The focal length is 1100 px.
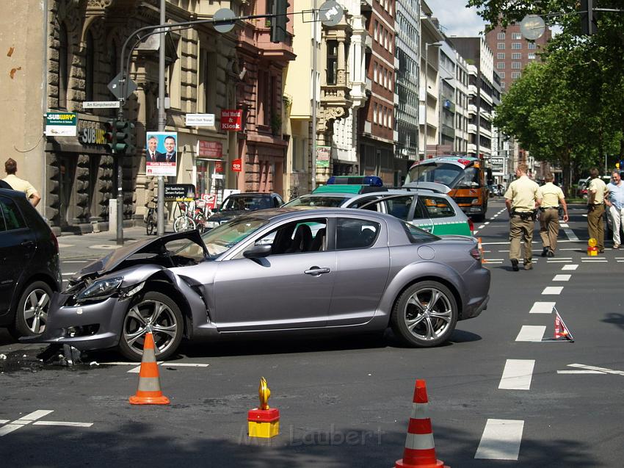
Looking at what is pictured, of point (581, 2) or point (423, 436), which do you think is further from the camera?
point (581, 2)

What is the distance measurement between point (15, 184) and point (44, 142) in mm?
13437

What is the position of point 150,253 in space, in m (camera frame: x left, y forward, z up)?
(1.53, 10.46, -0.19)

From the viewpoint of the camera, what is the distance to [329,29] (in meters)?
66.8

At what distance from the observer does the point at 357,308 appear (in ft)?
34.7

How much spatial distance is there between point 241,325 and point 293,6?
170 feet

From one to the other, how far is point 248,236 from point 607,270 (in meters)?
11.8

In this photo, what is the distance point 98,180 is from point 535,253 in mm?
14914

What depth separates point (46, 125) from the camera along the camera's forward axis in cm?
2992

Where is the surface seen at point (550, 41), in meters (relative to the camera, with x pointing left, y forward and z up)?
(-10.84, 50.09, 8.73)

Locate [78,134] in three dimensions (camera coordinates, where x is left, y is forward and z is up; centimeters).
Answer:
(677, 3206, 288)

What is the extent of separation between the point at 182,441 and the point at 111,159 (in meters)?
29.0

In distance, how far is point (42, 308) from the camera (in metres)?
11.6

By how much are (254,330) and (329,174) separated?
59759 millimetres

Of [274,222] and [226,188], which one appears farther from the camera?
[226,188]

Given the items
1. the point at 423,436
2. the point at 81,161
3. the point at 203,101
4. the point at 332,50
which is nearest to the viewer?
the point at 423,436

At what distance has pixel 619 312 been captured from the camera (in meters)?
13.9

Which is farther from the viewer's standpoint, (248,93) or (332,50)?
(332,50)

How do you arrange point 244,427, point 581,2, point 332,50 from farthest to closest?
1. point 332,50
2. point 581,2
3. point 244,427

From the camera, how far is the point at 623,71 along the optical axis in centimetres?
4003

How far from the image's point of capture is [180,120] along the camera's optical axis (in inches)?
1623

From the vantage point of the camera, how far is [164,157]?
98.6 feet

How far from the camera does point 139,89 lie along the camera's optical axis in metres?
37.6
